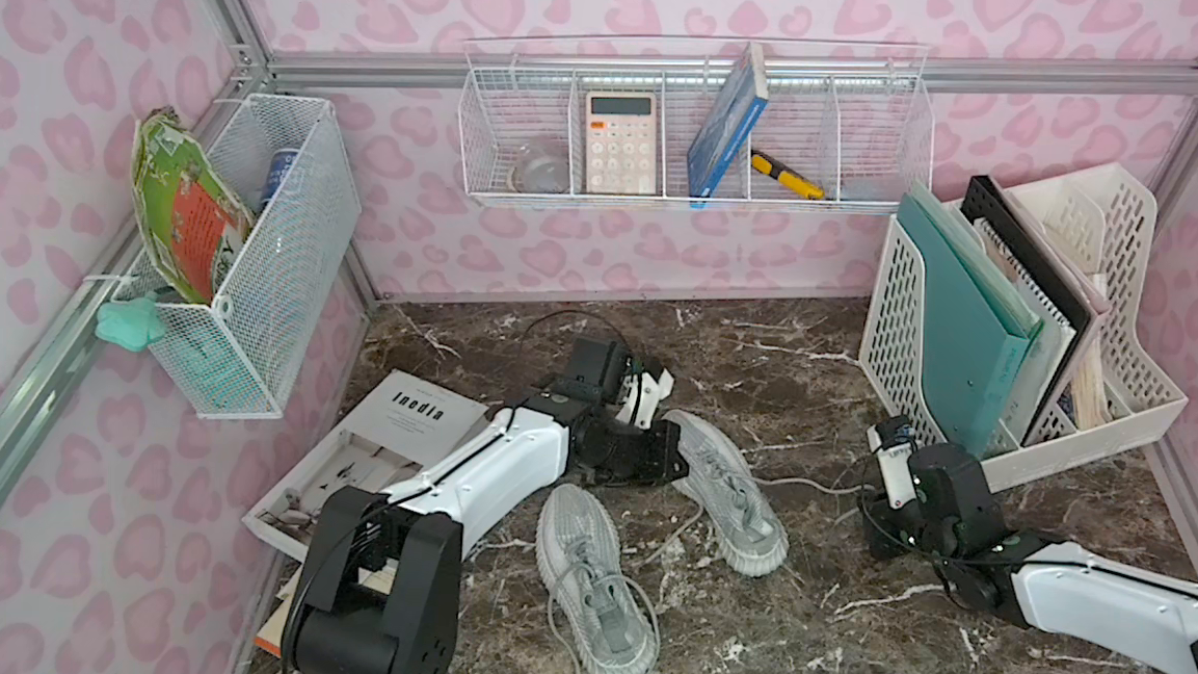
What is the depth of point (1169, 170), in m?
1.078
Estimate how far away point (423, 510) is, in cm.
51.5
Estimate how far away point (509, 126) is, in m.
1.010
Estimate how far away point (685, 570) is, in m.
0.941
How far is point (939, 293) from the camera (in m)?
0.892
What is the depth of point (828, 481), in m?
1.019
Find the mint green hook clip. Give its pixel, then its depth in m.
(132, 325), 0.639 m
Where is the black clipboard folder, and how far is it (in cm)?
(985, 201), 91.0 cm
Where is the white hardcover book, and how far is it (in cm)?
(408, 417), 103.4 cm
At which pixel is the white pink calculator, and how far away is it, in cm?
(620, 129), 96.4 cm
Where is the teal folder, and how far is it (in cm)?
(982, 329), 78.5 cm
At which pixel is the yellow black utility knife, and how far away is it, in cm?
(795, 180), 99.3 cm
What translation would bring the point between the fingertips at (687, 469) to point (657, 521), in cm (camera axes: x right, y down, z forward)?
-3.9, 7.4, 6.0
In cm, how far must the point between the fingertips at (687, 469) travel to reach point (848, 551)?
22.6
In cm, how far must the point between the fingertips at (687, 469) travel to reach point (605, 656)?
22.6
